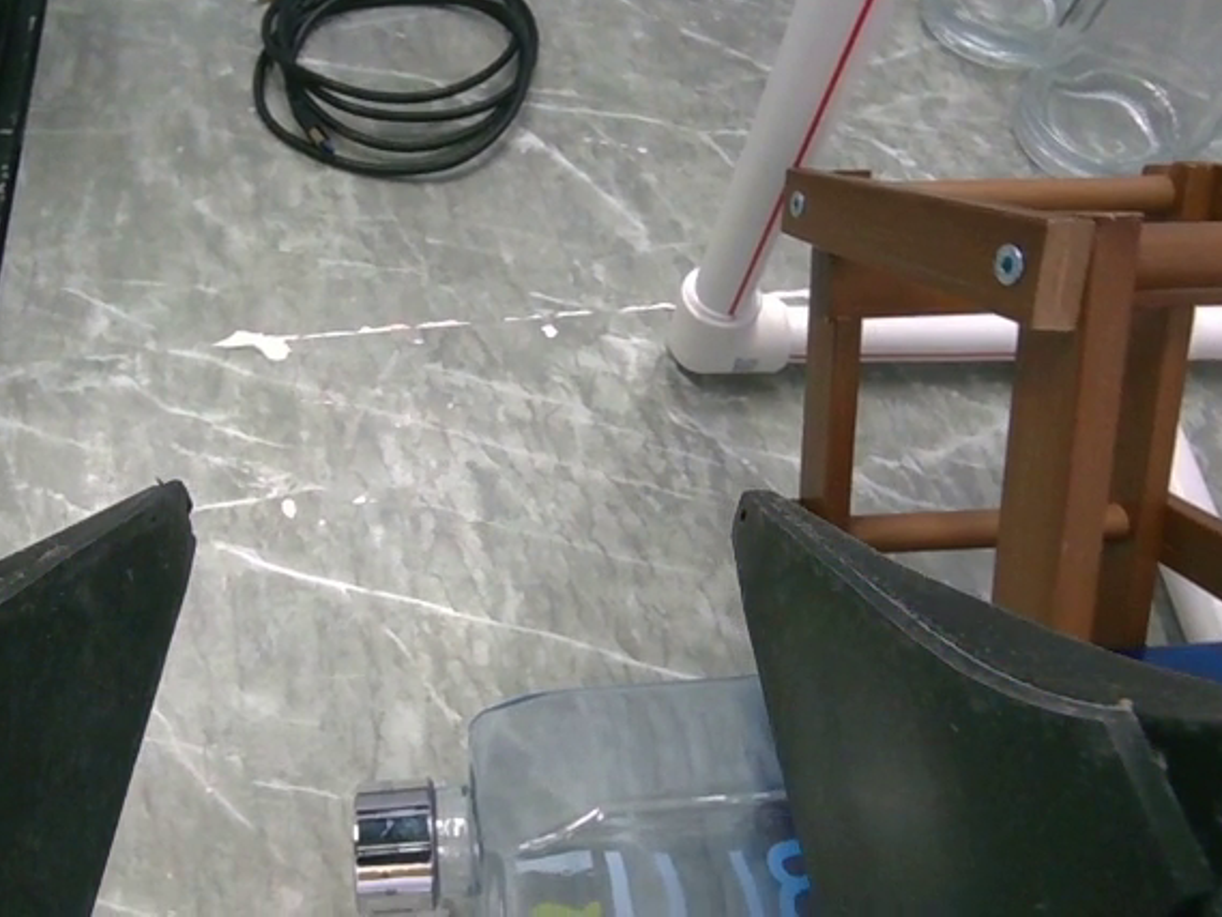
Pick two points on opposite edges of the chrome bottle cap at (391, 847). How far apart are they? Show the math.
Real size ≈ 2.3 cm
Endpoints: (353, 847), (437, 847)
Apparent size = 437 − 353 = 84 px
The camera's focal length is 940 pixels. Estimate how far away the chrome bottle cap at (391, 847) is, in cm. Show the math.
Depth = focal length × real size / apparent size = 940 × 2.3 / 84 = 25.7 cm
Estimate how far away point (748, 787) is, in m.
0.249
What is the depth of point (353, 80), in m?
0.511
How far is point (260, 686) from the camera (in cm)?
34.8
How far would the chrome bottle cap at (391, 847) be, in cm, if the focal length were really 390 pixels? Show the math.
Depth = focal length × real size / apparent size = 390 × 2.3 / 84 = 10.7 cm
